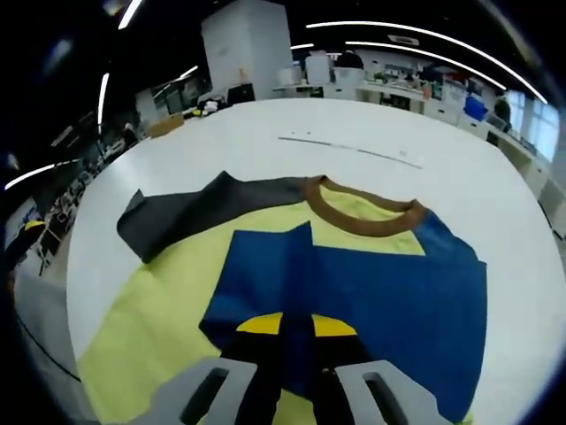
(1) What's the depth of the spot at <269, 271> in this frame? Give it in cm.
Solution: The depth is 14.7 centimetres.
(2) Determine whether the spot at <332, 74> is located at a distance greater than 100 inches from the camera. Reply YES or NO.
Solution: NO
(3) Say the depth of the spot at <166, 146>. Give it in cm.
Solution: Close to 56.7 centimetres.
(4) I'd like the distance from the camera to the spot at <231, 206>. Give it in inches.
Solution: Close to 8.5 inches.
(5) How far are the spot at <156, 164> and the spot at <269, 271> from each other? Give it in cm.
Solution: Around 53.1 centimetres, point to point.
